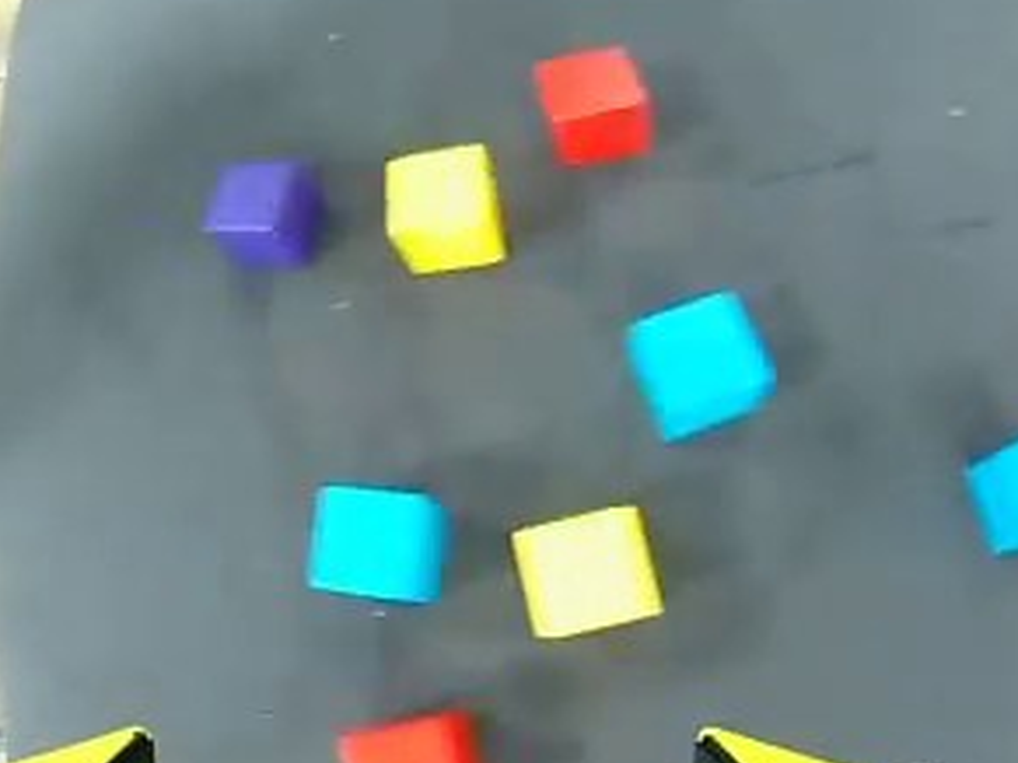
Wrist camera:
Prompt: To wedge a folded napkin into the gap between the gripped blue cube at (376,540) and the red cube at (592,96), which side of the gripped blue cube at (376,540) should it go against, from the camera's view: right or left?
Response: Right

Prompt: Using the usual image convention with the origin at the top-left corner, which has a smaller row index: the red cube at (592,96) or the corner yellow cube at (446,225)?
Response: The red cube

Prompt: Would pushing the red cube at (592,96) toward the gripped blue cube at (376,540) send it rightward in this image?
Response: No

